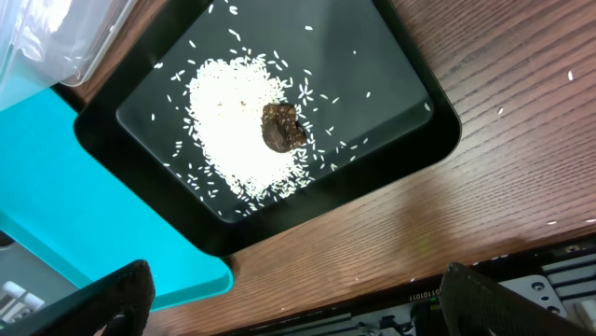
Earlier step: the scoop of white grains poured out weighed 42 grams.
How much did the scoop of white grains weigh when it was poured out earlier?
The scoop of white grains weighed 42 grams.
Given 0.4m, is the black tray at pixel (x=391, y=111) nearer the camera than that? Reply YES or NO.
YES
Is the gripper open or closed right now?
Open
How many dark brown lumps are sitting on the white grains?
One
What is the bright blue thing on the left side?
A blue tray
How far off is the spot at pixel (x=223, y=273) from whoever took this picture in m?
0.405
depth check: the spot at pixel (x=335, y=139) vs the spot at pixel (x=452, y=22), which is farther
spot at pixel (x=335, y=139)
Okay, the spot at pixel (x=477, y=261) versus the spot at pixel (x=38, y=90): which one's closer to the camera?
spot at pixel (x=38, y=90)
